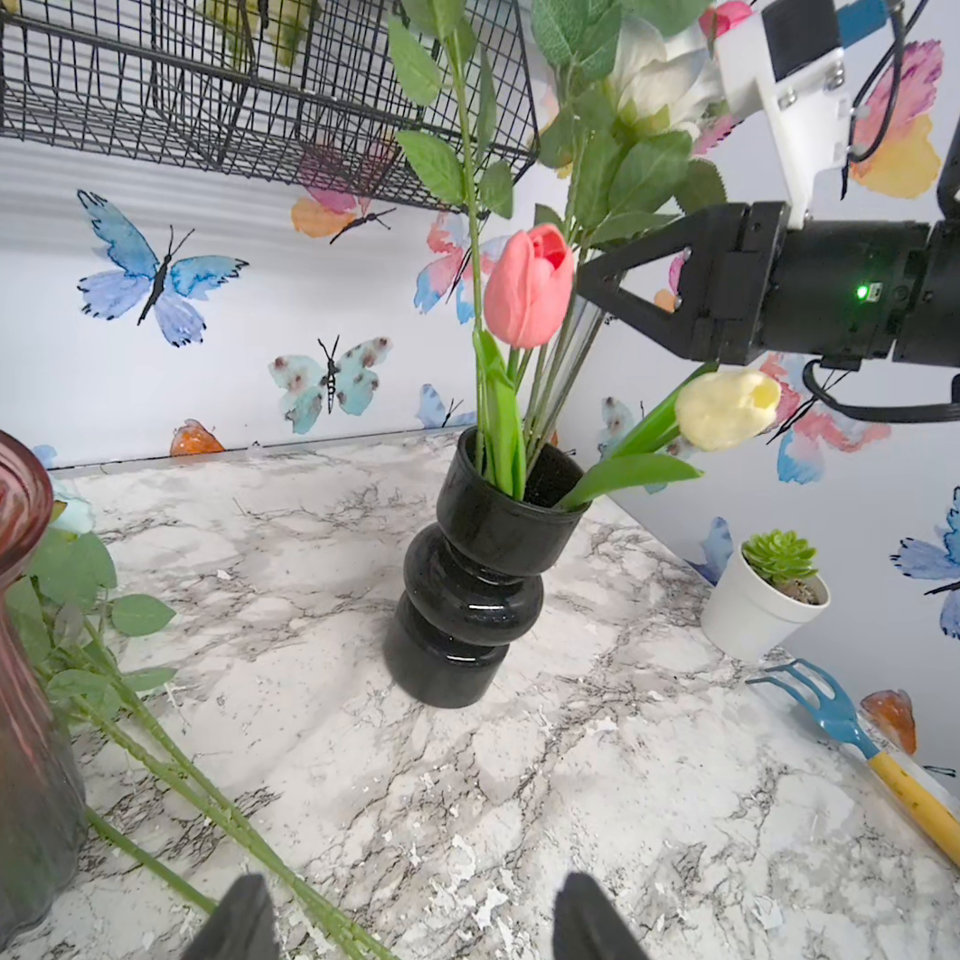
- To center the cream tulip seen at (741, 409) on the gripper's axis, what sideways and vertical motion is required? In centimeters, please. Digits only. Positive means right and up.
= 14.7, 2.1
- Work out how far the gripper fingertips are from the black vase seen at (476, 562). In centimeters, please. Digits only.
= 30.8
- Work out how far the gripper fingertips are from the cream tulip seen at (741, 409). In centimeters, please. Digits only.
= 24.8
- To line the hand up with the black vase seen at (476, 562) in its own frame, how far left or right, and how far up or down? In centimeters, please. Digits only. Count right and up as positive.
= 4.8, -9.6
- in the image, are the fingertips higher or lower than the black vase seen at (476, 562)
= lower
